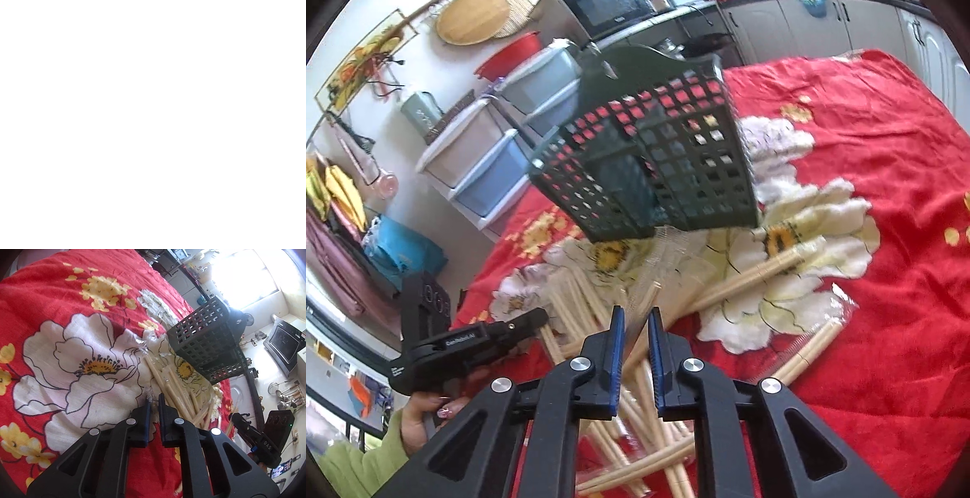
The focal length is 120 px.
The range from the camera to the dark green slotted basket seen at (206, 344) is 173 mm.
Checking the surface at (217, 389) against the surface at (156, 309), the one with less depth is the surface at (156, 309).
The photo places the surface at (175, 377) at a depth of 171 mm.
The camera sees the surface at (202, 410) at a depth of 195 mm.
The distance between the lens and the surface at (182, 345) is 180 mm.
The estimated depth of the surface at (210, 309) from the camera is 160 mm.
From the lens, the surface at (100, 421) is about 79 mm away.
